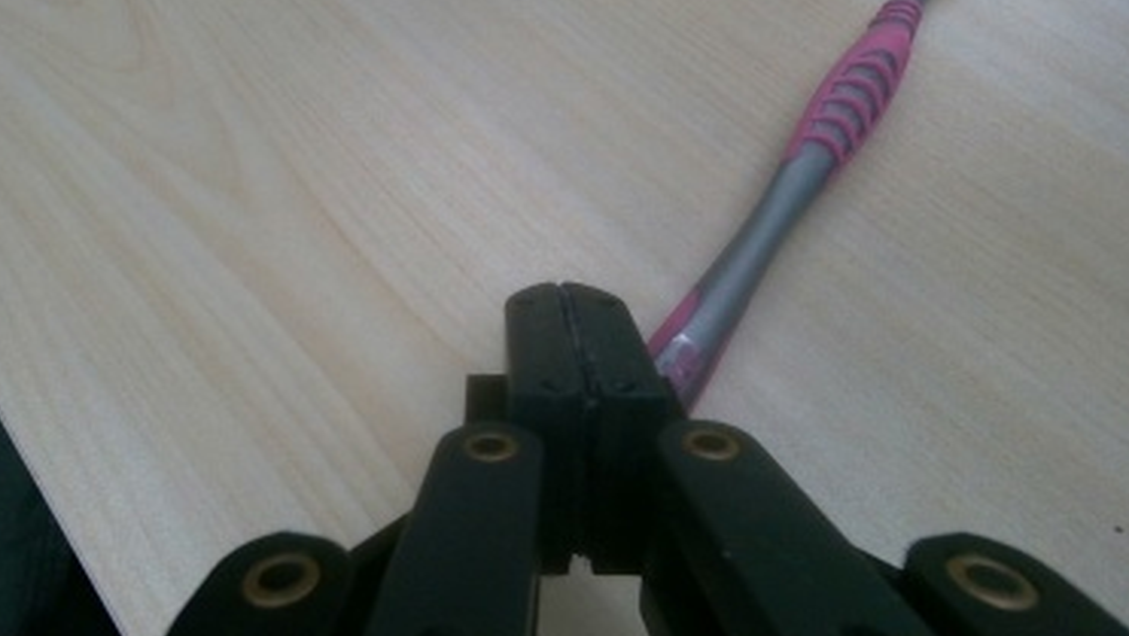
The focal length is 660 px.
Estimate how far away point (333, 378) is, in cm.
12.5
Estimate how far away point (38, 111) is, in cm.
15.4
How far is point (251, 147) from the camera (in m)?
0.146
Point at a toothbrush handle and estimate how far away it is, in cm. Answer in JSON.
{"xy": [850, 101], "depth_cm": 13.2}
